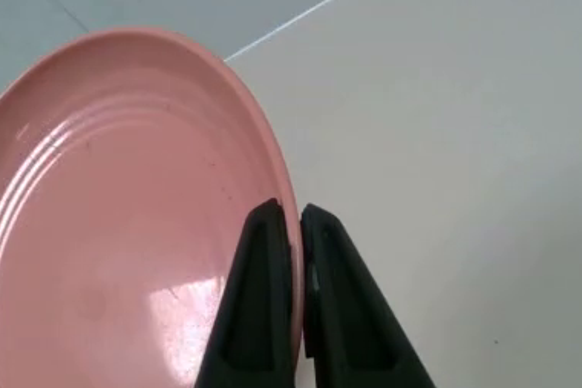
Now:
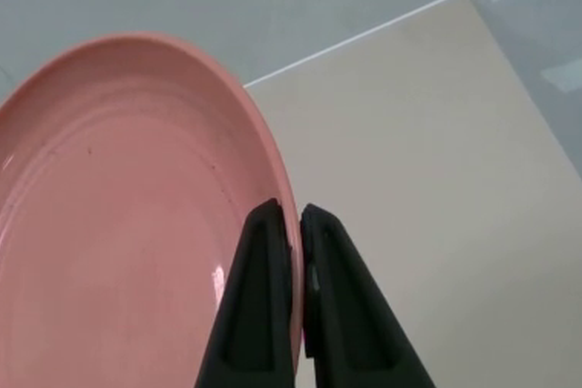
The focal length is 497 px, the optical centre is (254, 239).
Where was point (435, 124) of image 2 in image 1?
[577, 17]
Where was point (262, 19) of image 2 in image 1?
out of view
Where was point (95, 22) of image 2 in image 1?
out of view
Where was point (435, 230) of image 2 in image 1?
out of view
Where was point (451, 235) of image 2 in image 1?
out of view
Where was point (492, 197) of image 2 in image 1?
out of view
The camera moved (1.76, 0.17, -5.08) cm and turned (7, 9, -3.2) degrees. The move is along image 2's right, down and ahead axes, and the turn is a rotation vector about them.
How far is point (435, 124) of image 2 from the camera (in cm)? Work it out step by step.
Match in image 1: (577, 17)
Lens distortion: too large to triangulate
Depth ≈ 46.7 cm
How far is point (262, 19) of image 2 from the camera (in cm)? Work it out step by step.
Match in image 1: out of view, so can't triangulate
Depth ≈ 66.1 cm
